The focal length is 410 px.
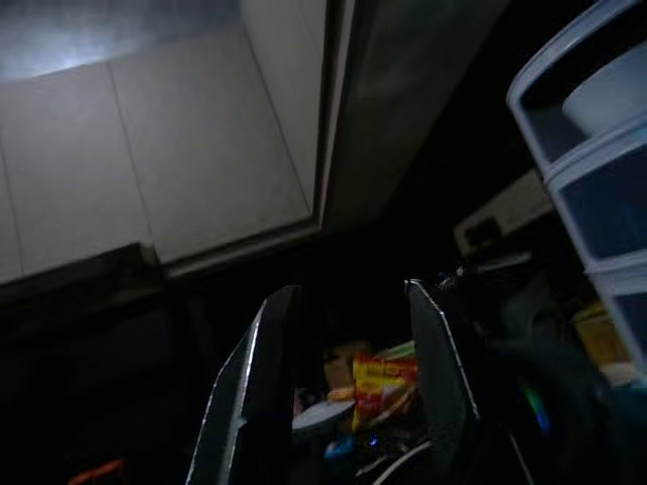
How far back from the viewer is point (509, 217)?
993mm

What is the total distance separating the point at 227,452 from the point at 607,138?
42.8cm

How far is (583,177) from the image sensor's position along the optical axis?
15.63 inches

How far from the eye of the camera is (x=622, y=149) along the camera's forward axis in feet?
1.183

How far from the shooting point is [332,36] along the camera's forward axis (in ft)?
1.984

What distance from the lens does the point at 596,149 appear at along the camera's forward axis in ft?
1.243

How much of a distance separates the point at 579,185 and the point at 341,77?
39.9 centimetres

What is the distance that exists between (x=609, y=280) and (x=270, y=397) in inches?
17.40

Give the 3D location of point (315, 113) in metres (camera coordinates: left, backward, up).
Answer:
(0.017, -0.869, 0.263)

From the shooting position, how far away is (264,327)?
8.4 centimetres

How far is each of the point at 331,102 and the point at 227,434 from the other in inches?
29.74

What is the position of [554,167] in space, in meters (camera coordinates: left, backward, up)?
(-0.234, -0.414, 0.071)

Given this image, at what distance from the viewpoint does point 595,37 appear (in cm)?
34.4

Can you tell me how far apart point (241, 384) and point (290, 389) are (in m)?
0.011

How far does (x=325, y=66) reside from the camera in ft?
2.247

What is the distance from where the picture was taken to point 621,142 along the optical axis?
36.1 centimetres

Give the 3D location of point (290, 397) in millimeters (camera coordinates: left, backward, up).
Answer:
(6, -77, -30)
